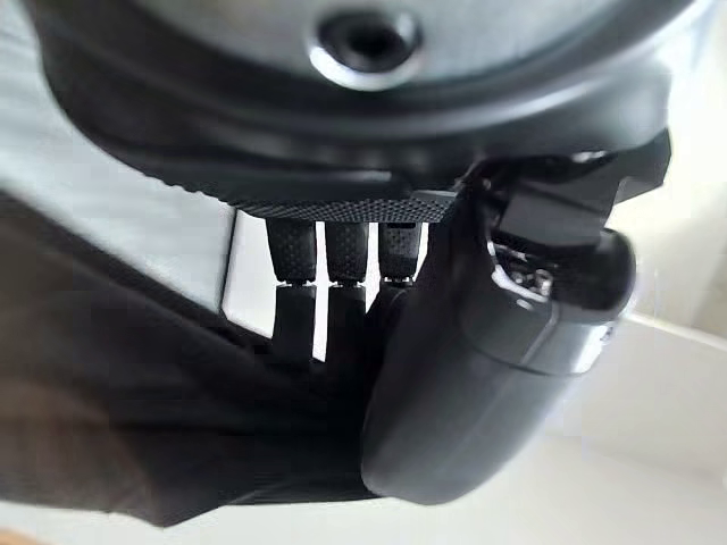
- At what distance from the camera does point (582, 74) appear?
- Roughly 0.046 metres.
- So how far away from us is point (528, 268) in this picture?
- Roughly 0.063 metres.
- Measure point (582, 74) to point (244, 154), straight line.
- Roughly 0.050 metres.
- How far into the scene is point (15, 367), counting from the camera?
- Roughly 0.091 metres.
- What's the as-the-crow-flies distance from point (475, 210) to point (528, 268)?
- Roughly 0.015 metres.
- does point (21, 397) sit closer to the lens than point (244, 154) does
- No.
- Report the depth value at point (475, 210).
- Roughly 0.065 metres.
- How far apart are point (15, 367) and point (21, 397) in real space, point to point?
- Roughly 0.008 metres.
